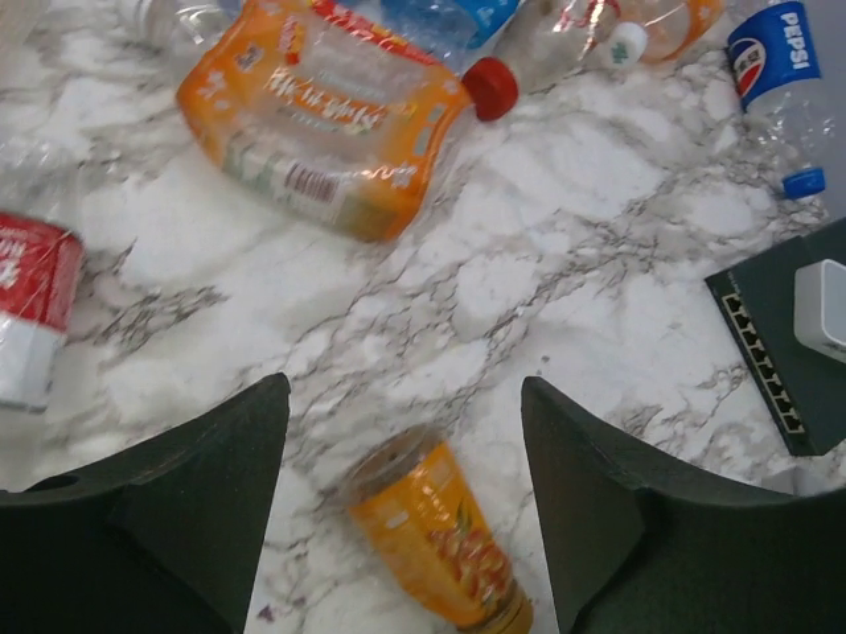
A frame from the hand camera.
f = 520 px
Does the red cap near x=489, y=79 lie closer than 40 centimetres to the tips of the claw? Yes or no? -> Yes.
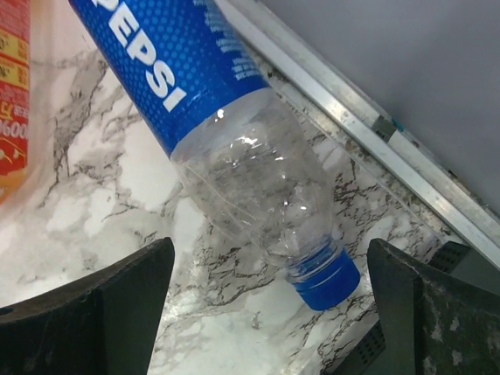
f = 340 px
Does the blue-capped bottle near x=247, y=165 lie closer than 2 centimetres to the tips of the claw? Yes or no? -> No.
